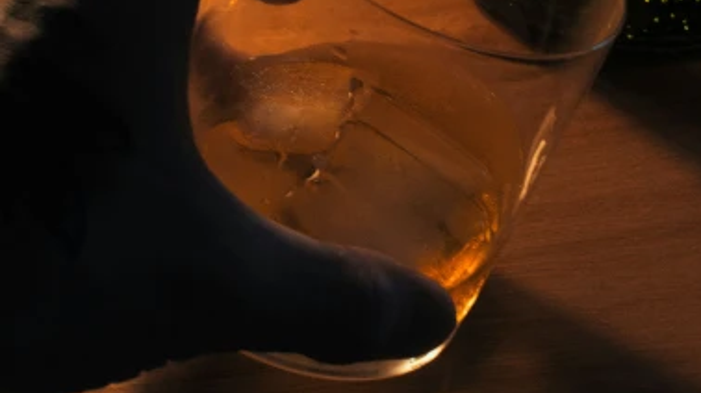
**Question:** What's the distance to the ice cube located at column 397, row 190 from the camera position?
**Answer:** The ice cube located at column 397, row 190 sits about 47.8 cm away.

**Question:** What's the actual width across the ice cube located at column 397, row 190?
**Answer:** 2.9 cm or so.

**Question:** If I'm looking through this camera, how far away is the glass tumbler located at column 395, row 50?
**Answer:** The depth is 46.3 cm.

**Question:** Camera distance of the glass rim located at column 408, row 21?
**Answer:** Roughly 43.2 cm.

